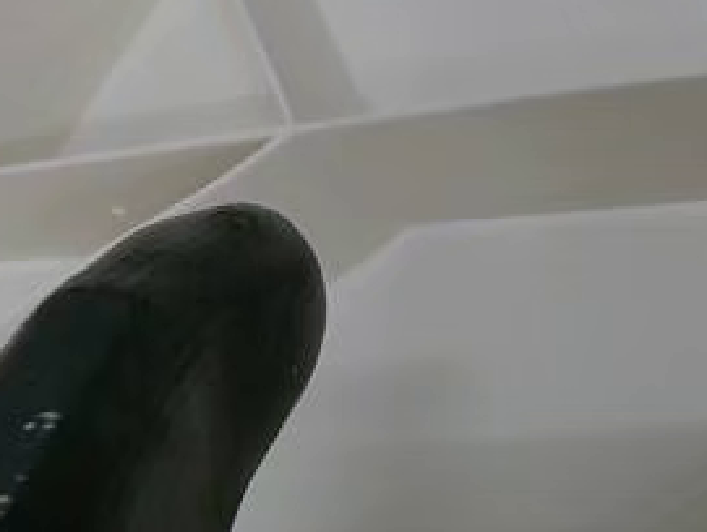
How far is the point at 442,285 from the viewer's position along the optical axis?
0.488 feet

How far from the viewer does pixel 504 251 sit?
146mm

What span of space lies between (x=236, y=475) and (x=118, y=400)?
19 millimetres

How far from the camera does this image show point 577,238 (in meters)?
0.141

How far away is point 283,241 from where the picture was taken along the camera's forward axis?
99 mm

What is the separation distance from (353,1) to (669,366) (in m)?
0.093

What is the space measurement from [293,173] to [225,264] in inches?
2.27

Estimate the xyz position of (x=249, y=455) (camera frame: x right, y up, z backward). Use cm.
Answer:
(-0.8, -1.5, -8.7)

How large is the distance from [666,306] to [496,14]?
0.205ft

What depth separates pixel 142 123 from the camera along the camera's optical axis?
197 millimetres

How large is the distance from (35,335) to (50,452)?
1.2 cm

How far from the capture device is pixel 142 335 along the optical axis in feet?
0.237

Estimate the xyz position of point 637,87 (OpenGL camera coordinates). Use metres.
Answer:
(0.033, 0.021, -0.119)

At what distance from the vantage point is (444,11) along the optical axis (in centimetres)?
17.5

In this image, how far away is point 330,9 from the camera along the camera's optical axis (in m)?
0.189

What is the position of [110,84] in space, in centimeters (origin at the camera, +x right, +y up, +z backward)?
(-4.4, 3.4, -20.5)

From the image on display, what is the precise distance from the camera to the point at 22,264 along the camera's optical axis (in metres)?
0.192
